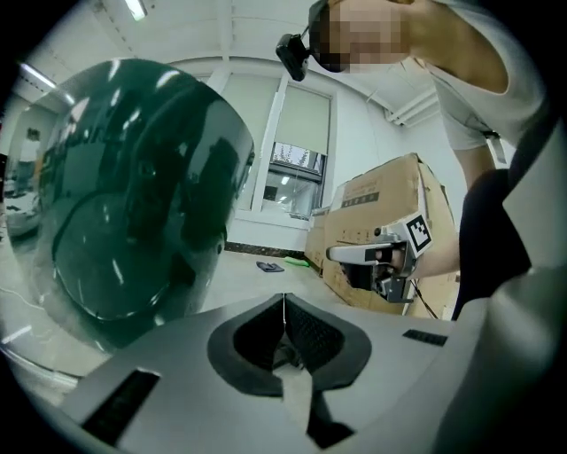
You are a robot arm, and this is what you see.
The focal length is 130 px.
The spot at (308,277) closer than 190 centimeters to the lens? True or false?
True
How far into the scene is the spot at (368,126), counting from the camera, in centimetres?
About 158 centimeters
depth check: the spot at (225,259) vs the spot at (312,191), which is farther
The spot at (312,191)
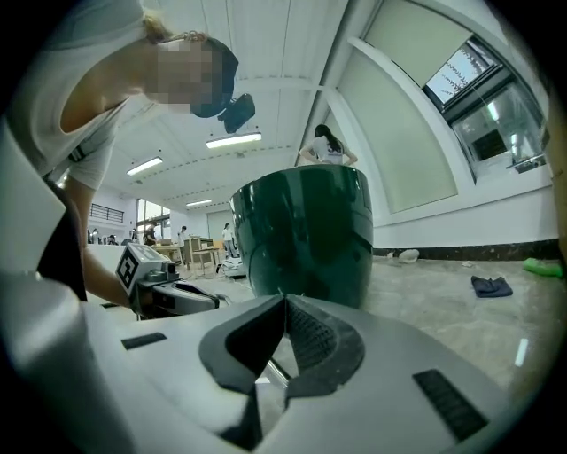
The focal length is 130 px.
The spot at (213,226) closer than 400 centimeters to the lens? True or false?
False
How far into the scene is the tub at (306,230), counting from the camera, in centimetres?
About 33 centimeters
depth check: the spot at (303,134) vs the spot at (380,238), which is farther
The spot at (303,134)
